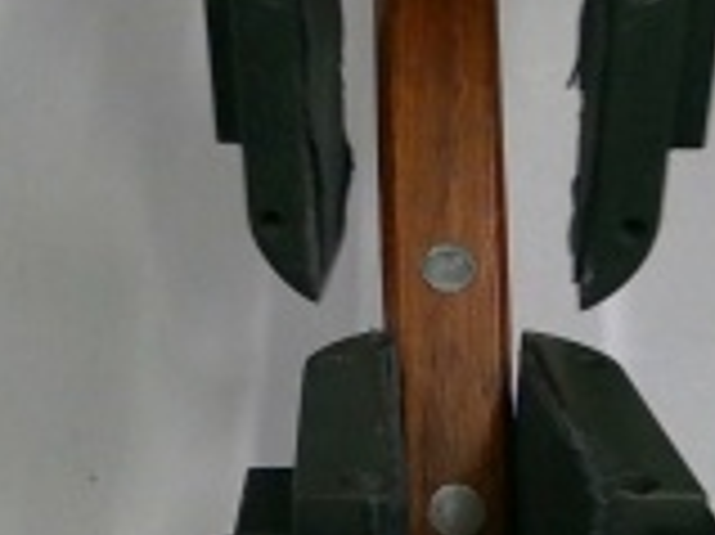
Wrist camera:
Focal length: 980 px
How much distance separates the camera from pixel x=442, y=375? Answer in millimeters.
91 millimetres.

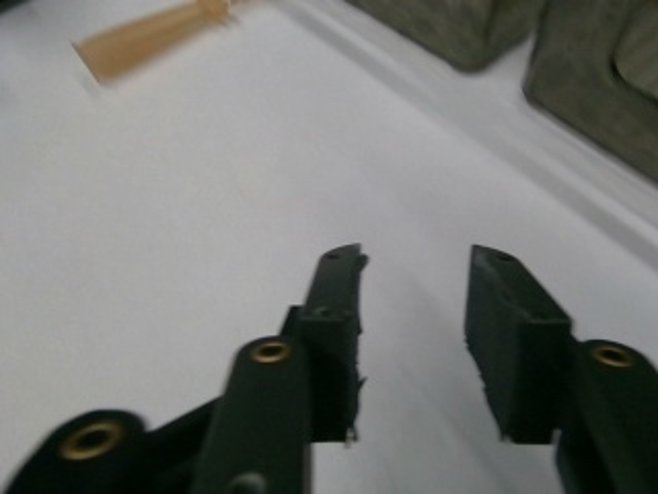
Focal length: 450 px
How much distance separates the camera from pixel x=552, y=219? Answer in millimeters.
160 millimetres.

